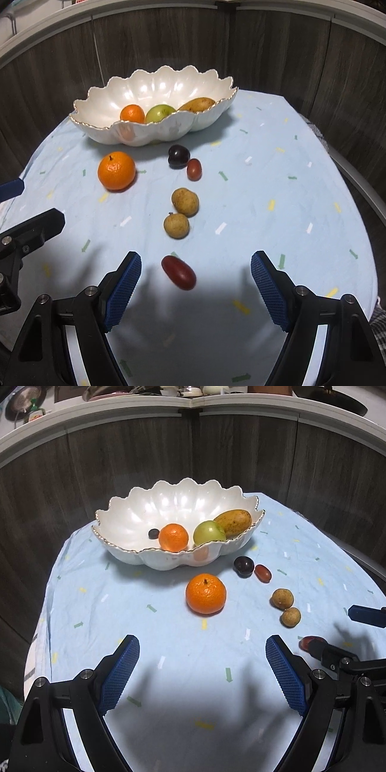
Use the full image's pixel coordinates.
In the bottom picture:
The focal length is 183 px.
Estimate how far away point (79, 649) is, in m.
0.166
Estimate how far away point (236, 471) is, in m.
0.504
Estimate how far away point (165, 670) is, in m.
0.161
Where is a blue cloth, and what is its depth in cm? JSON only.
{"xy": [174, 668], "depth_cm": 16.2}
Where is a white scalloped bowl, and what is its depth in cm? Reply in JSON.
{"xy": [133, 522], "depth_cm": 32.2}
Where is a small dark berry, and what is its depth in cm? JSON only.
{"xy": [153, 533], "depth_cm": 29.4}
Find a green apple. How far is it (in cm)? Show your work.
Position in the image: (208, 532)
Opposite edges: (193, 535), (222, 529)
Span in the image = √((222 − 193)² + (535 − 529)²) = 30 px
True span ≈ 4.2 cm
Distance from the camera = focal length × true span ÷ span in the image = 183 × 4.2 ÷ 30 = 25.6 cm
